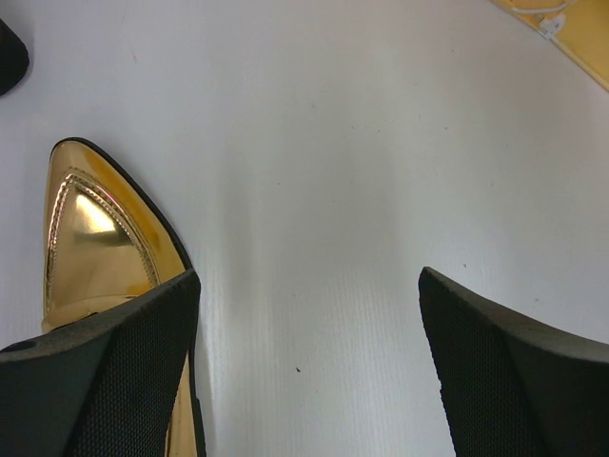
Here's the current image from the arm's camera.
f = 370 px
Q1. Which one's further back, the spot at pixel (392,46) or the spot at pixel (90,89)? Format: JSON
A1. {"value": "spot at pixel (392,46)"}

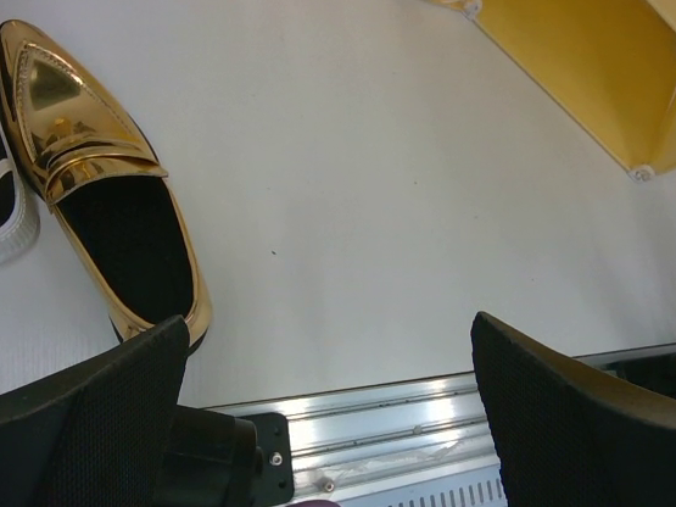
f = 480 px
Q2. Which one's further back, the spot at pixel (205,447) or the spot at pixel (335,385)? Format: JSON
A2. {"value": "spot at pixel (335,385)"}

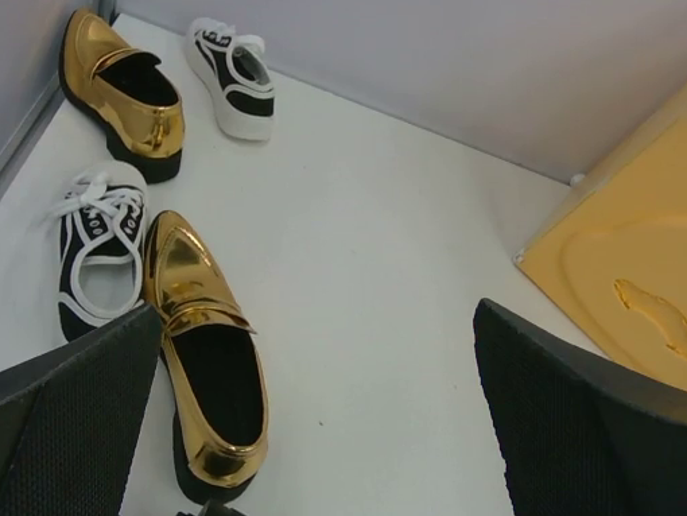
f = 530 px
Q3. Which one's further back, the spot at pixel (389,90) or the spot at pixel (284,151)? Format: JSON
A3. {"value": "spot at pixel (389,90)"}

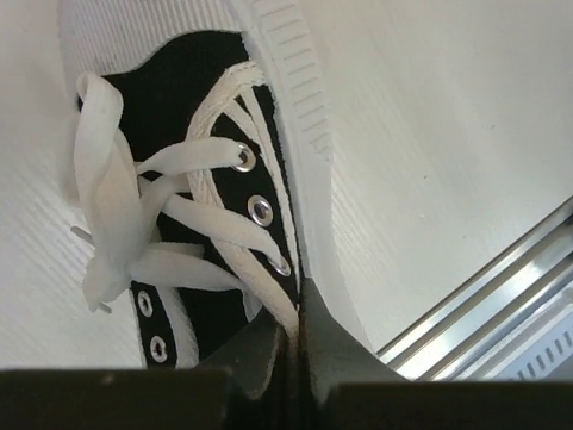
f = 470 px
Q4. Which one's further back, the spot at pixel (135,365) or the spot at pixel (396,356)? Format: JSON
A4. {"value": "spot at pixel (396,356)"}

